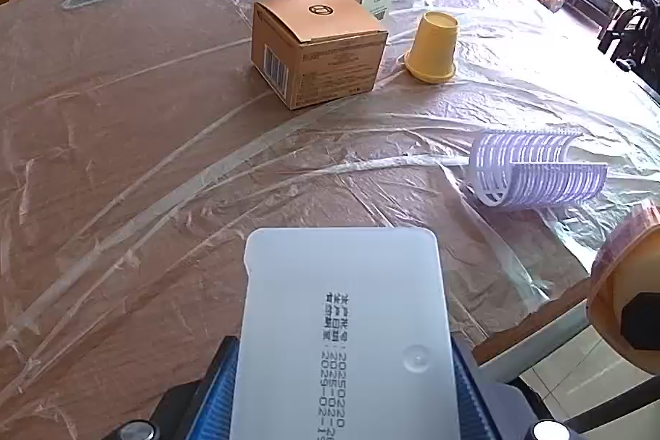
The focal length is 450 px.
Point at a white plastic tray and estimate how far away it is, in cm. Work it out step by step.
Position in the image: (345, 371)
Edge pixels: (235, 380), (455, 380)
Size in pixels = 455 − 235 = 220 px
True size ≈ 5.1 cm
Depth = focal length × true size / size in pixels = 450 × 5.1 / 220 = 10.4 cm
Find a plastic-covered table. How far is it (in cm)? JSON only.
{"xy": [54, 175], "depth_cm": 19.1}
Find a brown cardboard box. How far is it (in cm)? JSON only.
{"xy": [319, 48], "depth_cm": 21.2}
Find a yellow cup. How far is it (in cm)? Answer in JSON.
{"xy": [433, 48], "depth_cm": 26.1}
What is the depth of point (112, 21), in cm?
28.1
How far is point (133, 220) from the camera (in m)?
0.184
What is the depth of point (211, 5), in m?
0.306
